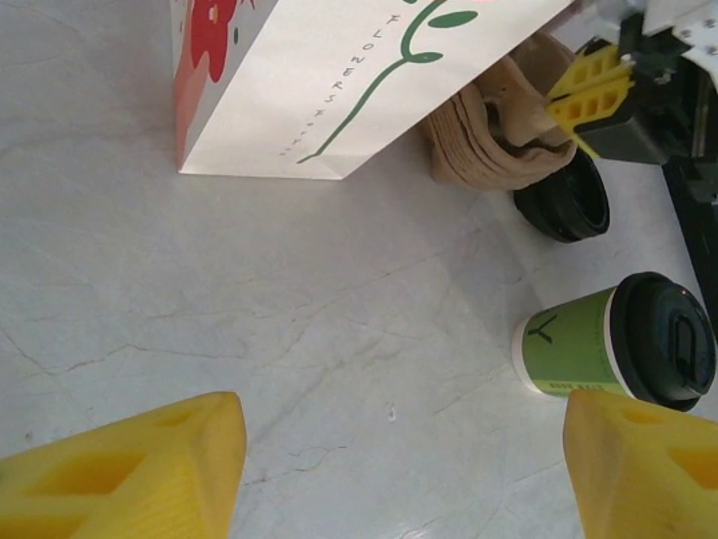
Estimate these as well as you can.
From the tips of the fingers, how far forward along the approach axis is the black lid near [663, 341]? Reply in plain English. 17.8 cm along the approach axis.
My hand camera: how far up or down to the bag near [330, 16] from my aim? Reply in plain English. 5.5 cm up.
The bag near [330, 16] — how far ahead of the fingertips along the approach axis? Reply in plain English. The bag near [330, 16]: 14.0 cm.
left or right for the bag near [330, 16]
Reply in plain English. For the bag near [330, 16], it's left.
Could you tell me how far to the left or right the black lid near [663, 341] is from the fingers? Reply in plain English. 15.7 cm right, approximately.
